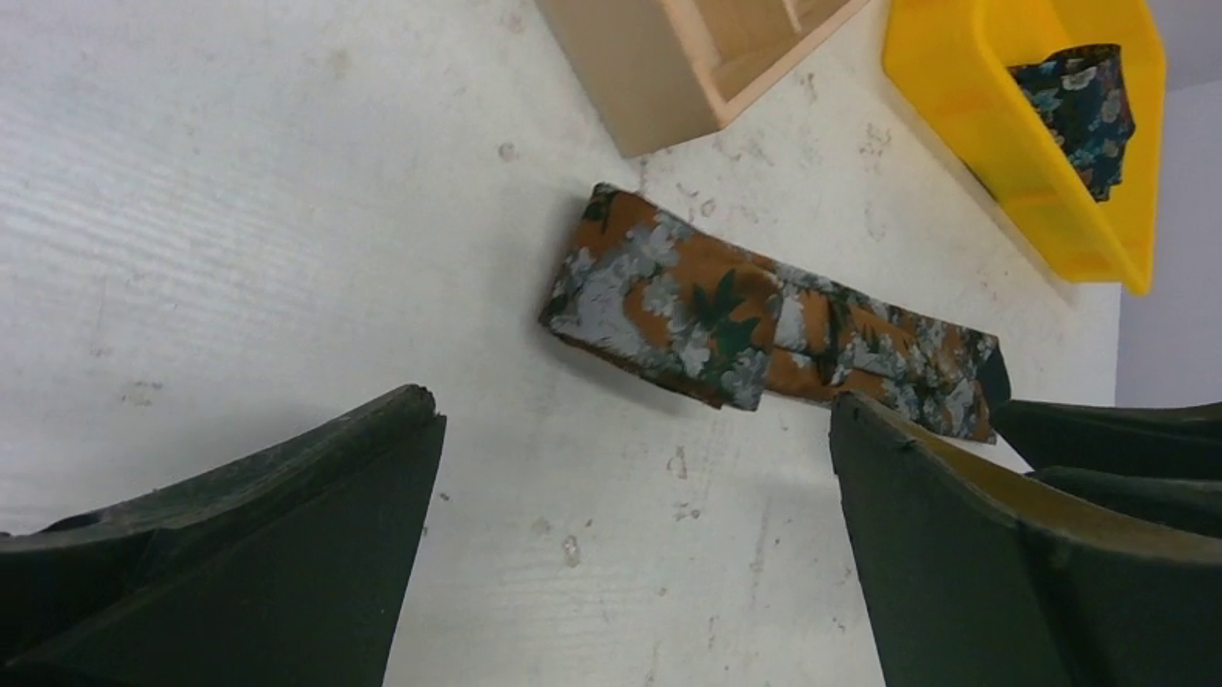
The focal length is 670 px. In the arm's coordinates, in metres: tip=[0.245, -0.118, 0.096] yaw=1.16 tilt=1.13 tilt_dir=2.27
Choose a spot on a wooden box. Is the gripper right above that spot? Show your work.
Wooden box: at (645, 37)
Where the gripper would land: (447, 387)
Offset right in the image ≈ 0.046 m
Offset up in the image ≈ 0.116 m
Image right, in the arm's axes = (cos(yaw), sin(yaw)) = (cos(1.16), sin(1.16)) = (0.399, 0.917)
Image up, in the arm's axes = (-sin(yaw), cos(yaw)) = (-0.917, 0.399)
Move = offset right · image right + offset up · image up = 0.046 · (0.399, 0.917) + 0.116 · (-0.917, 0.399) = (-0.088, 0.088) m
New position = tip + move = (0.245, -0.118) + (-0.088, 0.088) = (0.157, -0.030) m
Length of the move = √((-0.088)² + 0.088²) = 0.124 m
Lined up (within 0.02 m)? 0.124 ≥ 0.02, so no
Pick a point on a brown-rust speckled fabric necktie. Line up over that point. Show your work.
Brown-rust speckled fabric necktie: at (714, 320)
Where the gripper would land: (447, 387)
Offset right in the image ≈ 0.072 m
Offset up in the image ≈ 0.024 m
Image right, in the arm's axes = (cos(yaw), sin(yaw)) = (cos(1.16), sin(1.16)) = (0.399, 0.917)
Image up, in the arm's axes = (-sin(yaw), cos(yaw)) = (-0.917, 0.399)
Move = offset right · image right + offset up · image up = 0.072 · (0.399, 0.917) + 0.024 · (-0.917, 0.399) = (0.007, 0.076) m
New position = tip + move = (0.245, -0.118) + (0.007, 0.076) = (0.252, -0.042) m
Length of the move = √(0.007² + 0.076²) = 0.076 m
Already lined up (within 0.02 m)? 0.076 ≥ 0.02, so no
